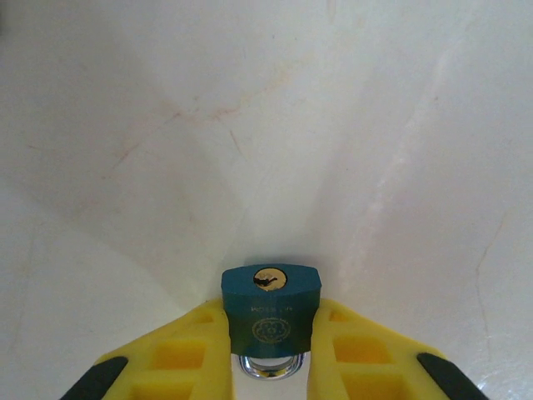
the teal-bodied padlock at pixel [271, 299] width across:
2 centimeters
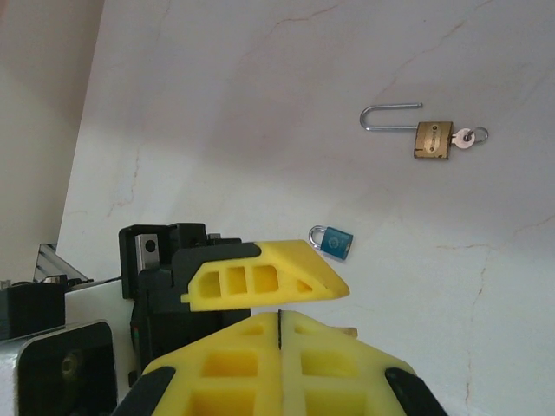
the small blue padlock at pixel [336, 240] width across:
2 centimeters
